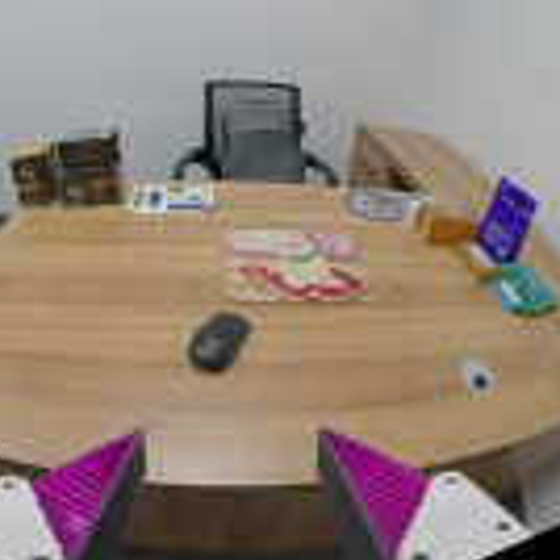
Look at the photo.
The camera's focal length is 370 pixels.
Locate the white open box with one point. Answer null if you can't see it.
null

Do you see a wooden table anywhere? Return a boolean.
true

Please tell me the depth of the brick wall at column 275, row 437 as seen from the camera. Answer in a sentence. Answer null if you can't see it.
null

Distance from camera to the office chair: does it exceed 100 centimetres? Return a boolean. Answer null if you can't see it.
true

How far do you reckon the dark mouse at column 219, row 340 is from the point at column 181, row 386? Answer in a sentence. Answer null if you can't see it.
From the dark mouse at column 219, row 340 to the point at column 181, row 386 it is 7.9 centimetres.

